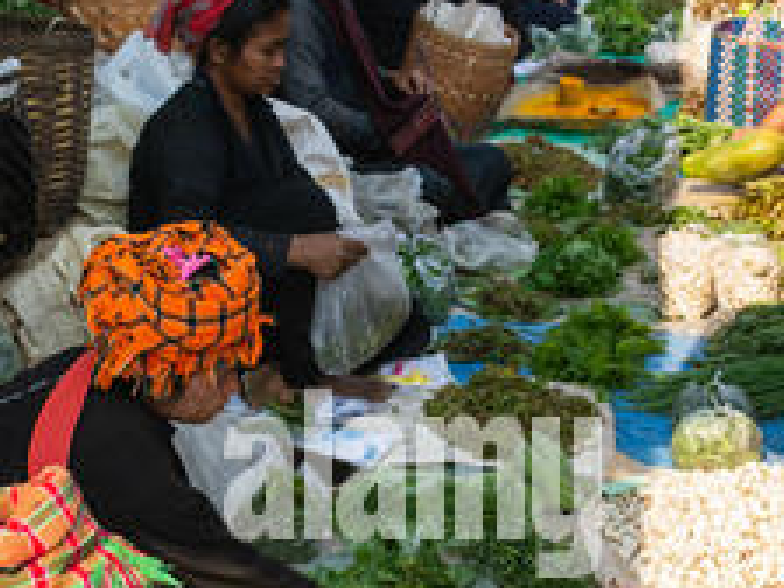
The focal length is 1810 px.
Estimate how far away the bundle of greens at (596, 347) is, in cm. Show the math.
Endpoints: (533, 348), (661, 348)
Actual size ≈ 40.5 cm
Apparent size = 661 - 533 = 128 px
Depth = focal length * actual size / apparent size = 1810 * 40.5 / 128 = 572.7 cm
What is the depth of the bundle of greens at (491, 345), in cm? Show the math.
Endpoints: (443, 341), (529, 349)
Actual size ≈ 27.7 cm
Apparent size = sqrt((529 - 443)^2 + (349 - 341)^2) = 86 px
Depth = focal length * actual size / apparent size = 1810 * 27.7 / 86 = 583.0 cm
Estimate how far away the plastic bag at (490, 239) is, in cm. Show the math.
Endpoints: (443, 245), (538, 245)
Actual size ≈ 34.8 cm
Apparent size = 538 - 443 = 95 px
Depth = focal length * actual size / apparent size = 1810 * 34.8 / 95 = 663.0 cm
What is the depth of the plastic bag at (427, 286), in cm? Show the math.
Endpoints: (412, 237), (443, 323)
Actual size ≈ 29.9 cm
Apparent size = sqrt((443 - 412)^2 + (323 - 237)^2) = 91 px
Depth = focal length * actual size / apparent size = 1810 * 29.9 / 91 = 594.7 cm
